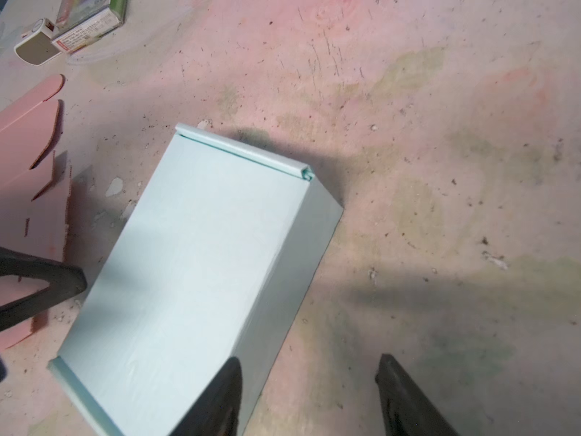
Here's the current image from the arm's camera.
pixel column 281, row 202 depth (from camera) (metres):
0.123
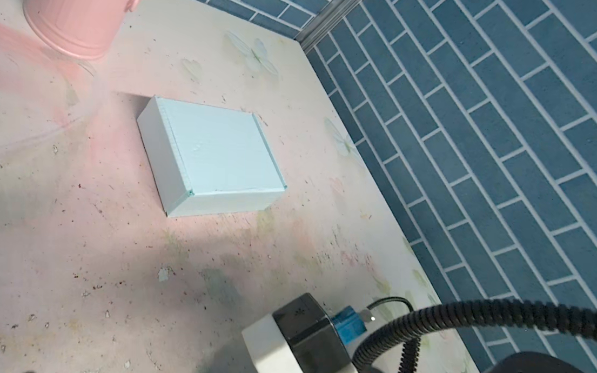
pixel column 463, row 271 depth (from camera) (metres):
0.774
